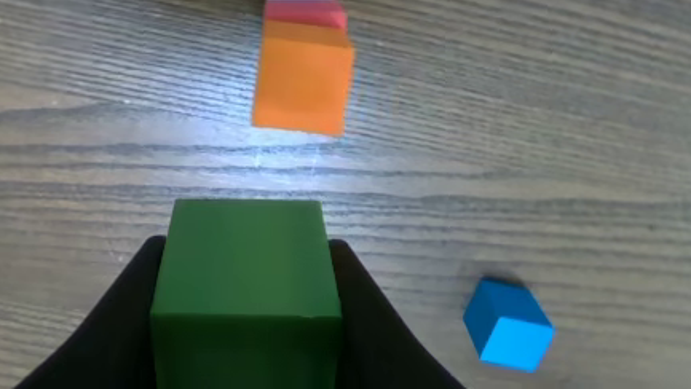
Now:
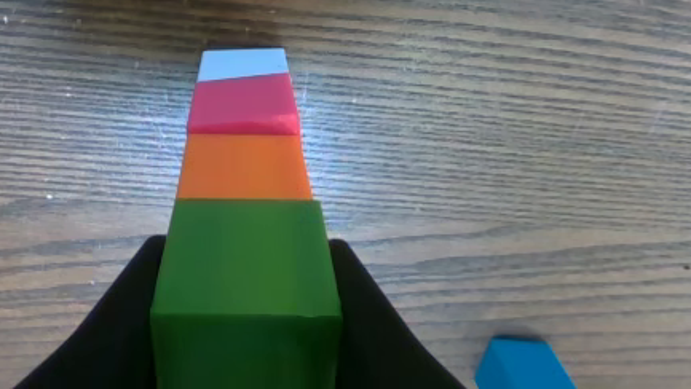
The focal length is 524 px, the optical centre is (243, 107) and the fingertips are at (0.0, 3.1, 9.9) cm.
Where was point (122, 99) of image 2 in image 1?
[199, 24]
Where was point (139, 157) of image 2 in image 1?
[205, 74]
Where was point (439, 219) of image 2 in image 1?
[444, 158]
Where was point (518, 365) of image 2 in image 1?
[503, 309]
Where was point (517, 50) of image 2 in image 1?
[516, 15]
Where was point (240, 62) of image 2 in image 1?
out of view
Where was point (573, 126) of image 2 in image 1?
[559, 87]
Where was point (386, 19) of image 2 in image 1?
out of view
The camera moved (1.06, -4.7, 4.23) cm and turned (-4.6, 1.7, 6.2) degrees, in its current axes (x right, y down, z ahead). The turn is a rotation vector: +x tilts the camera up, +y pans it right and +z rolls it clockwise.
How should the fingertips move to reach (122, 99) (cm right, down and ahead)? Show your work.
Match in image 1: (199, 24)
Lens distortion: small
Corrected for the turn = (199, 24) rotated by (4.6, -1.7, -6.2) degrees = (171, -14)
Disparity in y = -14 - 99 = -113 px
Pixels from centre = -14 - 107 = -121 px
Depth = (focal length * move down - pixels from centre * move ahead) / disparity = (524 * (-4.7) - (-121) * 4.23) / (-113) = (-2462.8 - (-511.83)) / (-113) = -1950.97 / (-113) = 17.3 cm
Right of the camera = (x - centre x) * depth / focal length = (122 - 243) * 17.3 / 524 = -4.0 cm
Down from the camera = (y - centre y) * depth / focal length = (99 - 107) * 17.3 / 524 = -0.3 cm
From the fingertips = (right, down, depth) - fingertips = (-4.0, -0.3, 17.3) - (0.0, 3.1, 9.9) = (-4.0, -3.4, 7.4) cm
Between the fingers? no
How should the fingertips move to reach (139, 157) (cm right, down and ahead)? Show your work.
Match in image 1: (205, 74)
Lens distortion: small
Corrected for the turn = (205, 74) rotated by (4.6, -1.7, -6.2) degrees = (183, 37)
Disparity in y = 37 - 157 = -120 px
Pixels from centre = 37 - 107 = -70 px
Depth = (focal length * move down - pixels from centre * move ahead) / disparity = (524 * (-4.7) - (-70) * 4.23) / (-120) = (-2462.8 - (-296.1)) / (-120) = -2166.7 / (-120) = 18.1 cm
Right of the camera = (x - centre x) * depth / focal length = (139 - 243) * 18.1 / 524 = -3.6 cm
Down from the camera = (y - centre y) * depth / focal length = (157 - 107) * 18.1 / 524 = 1.7 cm
From the fingertips = (right, down, depth) - fingertips = (-3.6, 1.7, 18.1) - (0.0, 3.1, 9.9) = (-3.6, -1.4, 8.2) cm
Between the fingers? no
